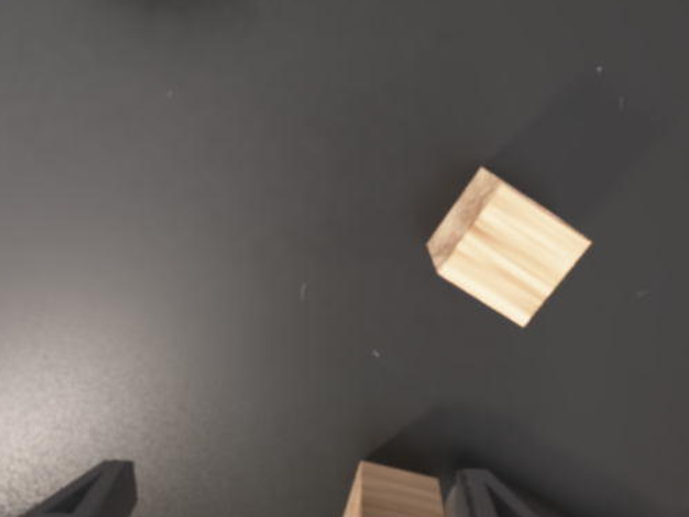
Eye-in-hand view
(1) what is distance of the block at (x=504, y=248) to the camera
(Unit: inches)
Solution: 8.0 in.
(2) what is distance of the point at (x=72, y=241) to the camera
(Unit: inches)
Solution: 9.7 in.
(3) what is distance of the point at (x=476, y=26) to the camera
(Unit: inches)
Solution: 8.5 in.
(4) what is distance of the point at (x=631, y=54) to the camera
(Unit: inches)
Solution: 8.6 in.
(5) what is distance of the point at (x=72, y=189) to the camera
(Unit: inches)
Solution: 9.5 in.
